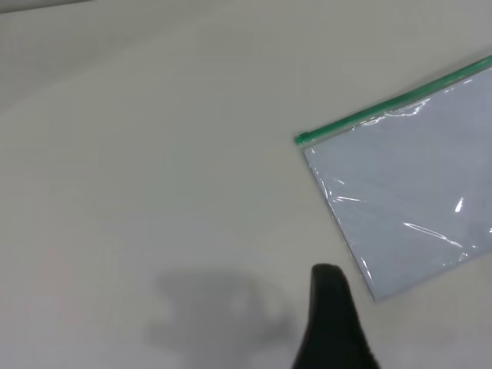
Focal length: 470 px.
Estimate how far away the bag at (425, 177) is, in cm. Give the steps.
Real span ≈ 23.4 cm
Edges: (393, 98), (461, 263)
Span in pixels = sqrt((461 - 393)^2 + (263 - 98)^2) = 178 px
Depth = focal length * real span / span in pixels = 470 * 23.4 / 178 = 61.8 cm
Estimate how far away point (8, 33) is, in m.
0.653
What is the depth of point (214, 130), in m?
0.634
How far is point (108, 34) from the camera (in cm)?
65.6
